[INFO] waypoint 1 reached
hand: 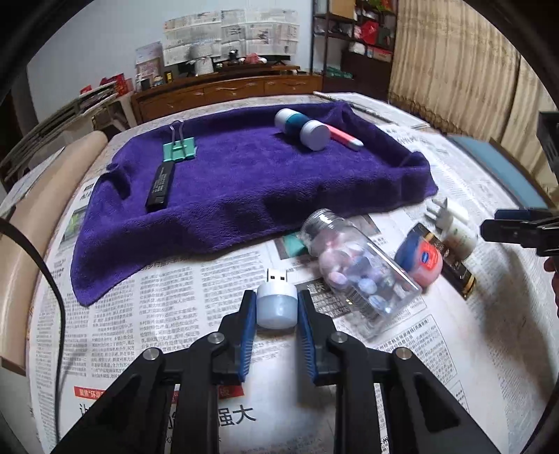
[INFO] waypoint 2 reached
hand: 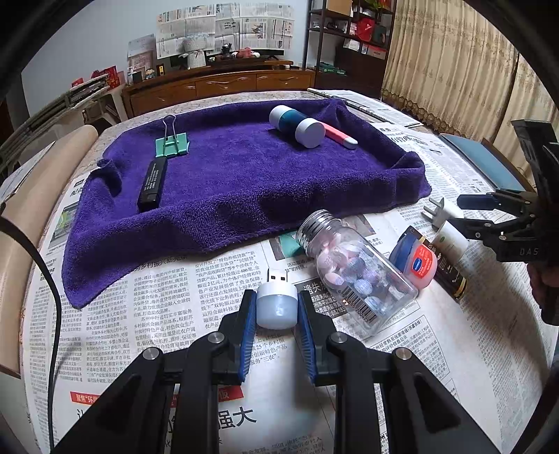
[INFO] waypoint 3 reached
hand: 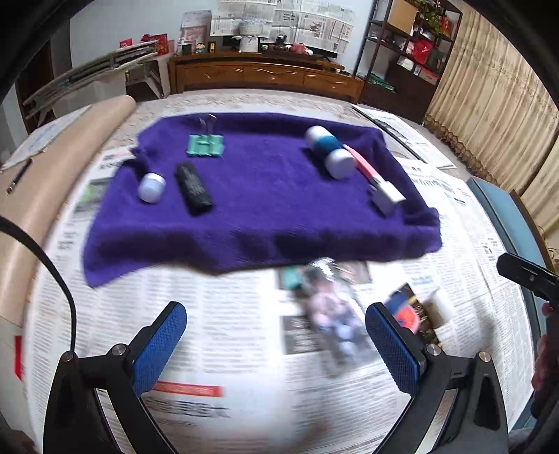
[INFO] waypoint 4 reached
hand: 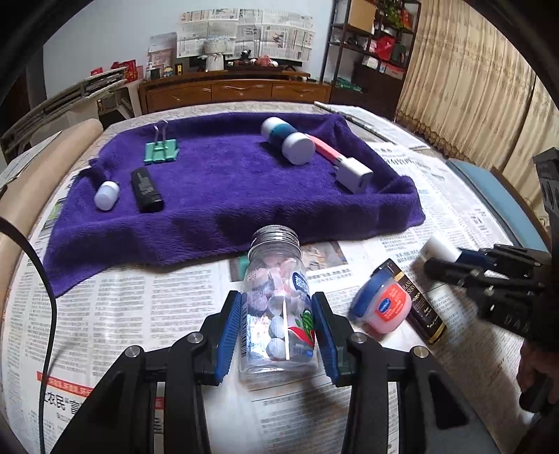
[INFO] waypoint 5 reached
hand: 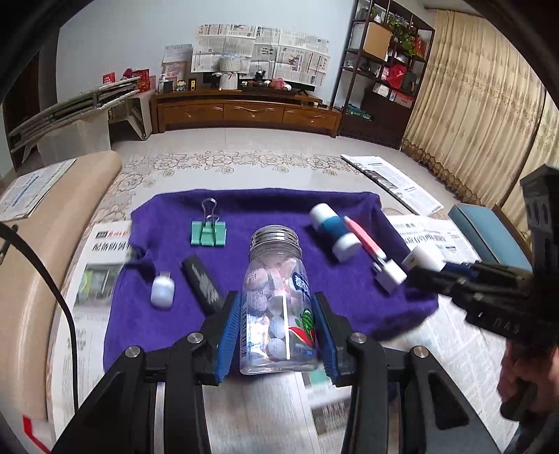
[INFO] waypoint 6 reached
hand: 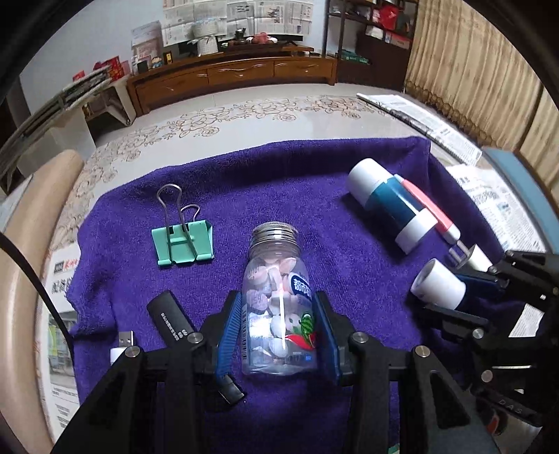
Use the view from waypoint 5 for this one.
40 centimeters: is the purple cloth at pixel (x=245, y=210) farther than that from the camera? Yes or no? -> no
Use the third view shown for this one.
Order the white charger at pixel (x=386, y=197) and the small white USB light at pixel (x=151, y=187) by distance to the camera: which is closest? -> the small white USB light
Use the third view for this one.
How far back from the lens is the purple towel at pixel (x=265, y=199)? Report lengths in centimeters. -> 21.0 centimeters
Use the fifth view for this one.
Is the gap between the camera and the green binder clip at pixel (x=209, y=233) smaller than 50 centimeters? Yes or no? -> yes
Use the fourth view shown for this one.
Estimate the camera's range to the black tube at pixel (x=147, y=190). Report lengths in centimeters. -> 16.9 centimeters
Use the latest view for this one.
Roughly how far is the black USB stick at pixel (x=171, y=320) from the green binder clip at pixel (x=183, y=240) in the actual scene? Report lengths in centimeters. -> 5.2 centimeters
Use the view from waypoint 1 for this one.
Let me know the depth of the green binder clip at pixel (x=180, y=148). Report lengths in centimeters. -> 22.8 centimeters
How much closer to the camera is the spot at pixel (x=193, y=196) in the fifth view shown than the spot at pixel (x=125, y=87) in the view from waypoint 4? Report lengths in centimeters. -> 84.4 centimeters
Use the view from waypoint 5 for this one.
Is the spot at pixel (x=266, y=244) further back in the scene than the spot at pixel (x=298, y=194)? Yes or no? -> no
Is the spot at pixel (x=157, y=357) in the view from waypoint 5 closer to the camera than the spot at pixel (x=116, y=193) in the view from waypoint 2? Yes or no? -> yes
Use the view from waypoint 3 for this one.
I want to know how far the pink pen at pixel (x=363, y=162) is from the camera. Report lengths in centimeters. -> 26.3 centimeters
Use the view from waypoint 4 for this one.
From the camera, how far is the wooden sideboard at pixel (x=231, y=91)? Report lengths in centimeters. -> 155.6 centimeters
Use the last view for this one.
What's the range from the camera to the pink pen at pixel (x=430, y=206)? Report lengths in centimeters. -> 15.8 centimeters
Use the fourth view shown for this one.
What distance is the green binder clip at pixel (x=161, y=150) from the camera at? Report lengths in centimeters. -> 21.7 centimeters
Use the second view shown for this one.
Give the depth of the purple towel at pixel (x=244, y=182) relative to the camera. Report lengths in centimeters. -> 19.1 centimeters
